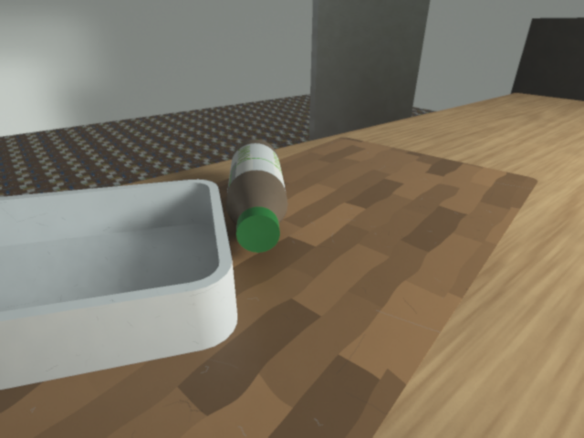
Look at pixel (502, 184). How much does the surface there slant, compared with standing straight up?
90 degrees

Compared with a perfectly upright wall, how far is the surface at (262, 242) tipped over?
0 degrees

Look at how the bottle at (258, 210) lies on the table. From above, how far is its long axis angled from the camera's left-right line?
84 degrees

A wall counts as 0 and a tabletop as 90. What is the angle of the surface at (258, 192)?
68 degrees

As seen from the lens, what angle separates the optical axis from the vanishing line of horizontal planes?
29 degrees

